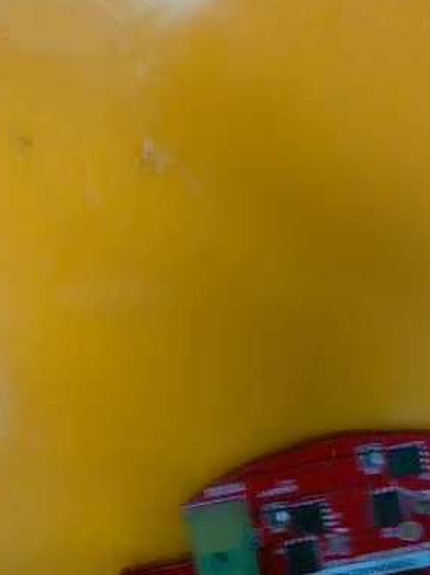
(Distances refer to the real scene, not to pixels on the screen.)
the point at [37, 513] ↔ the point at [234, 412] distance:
4.0 cm
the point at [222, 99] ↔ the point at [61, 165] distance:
2.5 cm
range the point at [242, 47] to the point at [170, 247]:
2.9 cm
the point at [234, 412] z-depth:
9.8 cm
